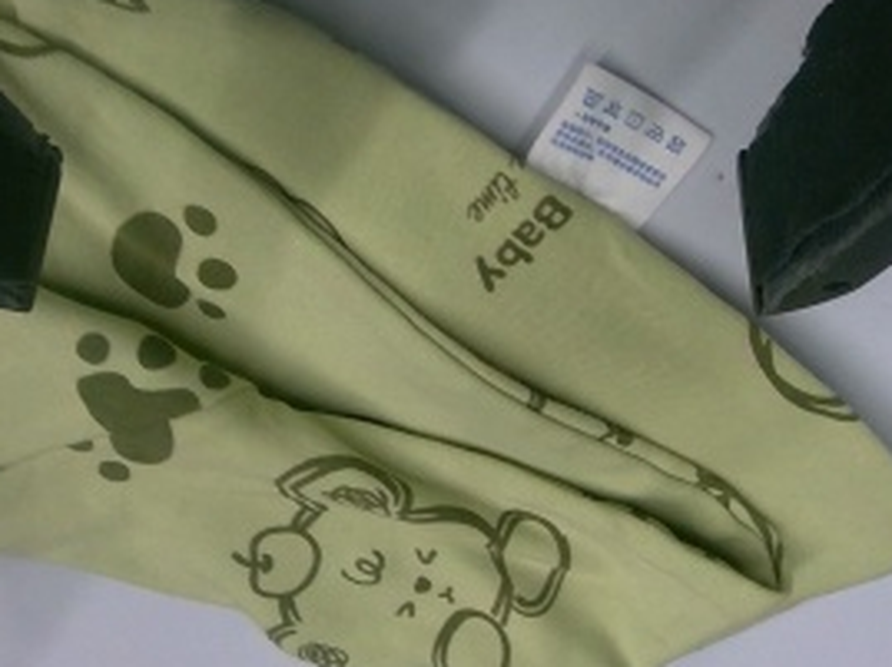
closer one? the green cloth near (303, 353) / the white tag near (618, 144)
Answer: white tag
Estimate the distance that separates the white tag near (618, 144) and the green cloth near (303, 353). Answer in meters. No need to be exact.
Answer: 0.08
